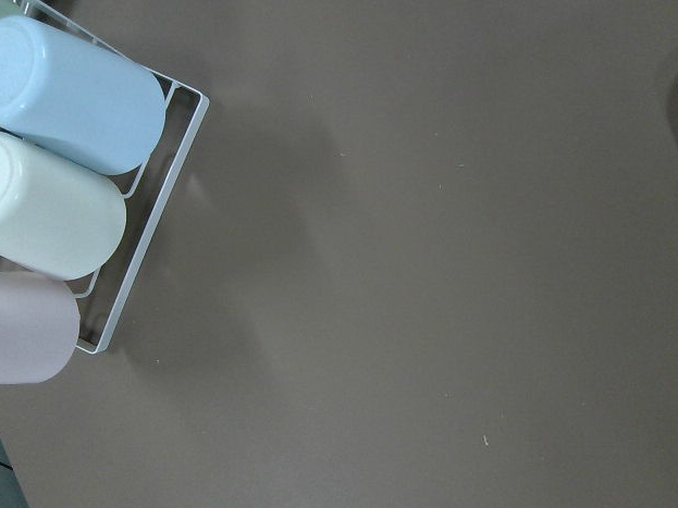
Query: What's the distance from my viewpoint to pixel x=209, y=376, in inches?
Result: 15.9 in
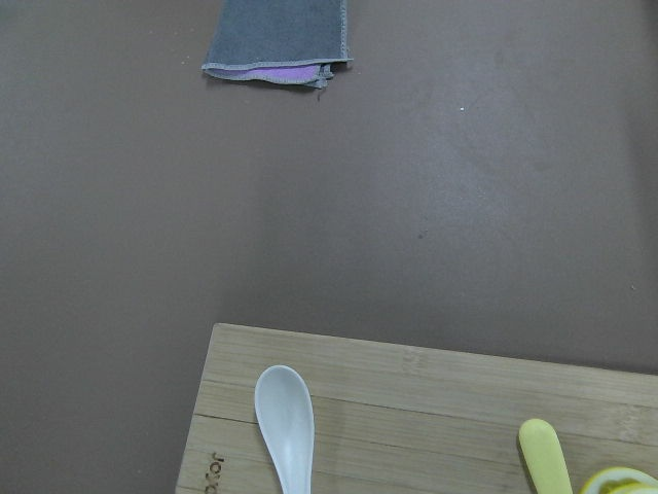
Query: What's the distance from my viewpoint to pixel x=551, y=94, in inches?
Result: 15.8 in
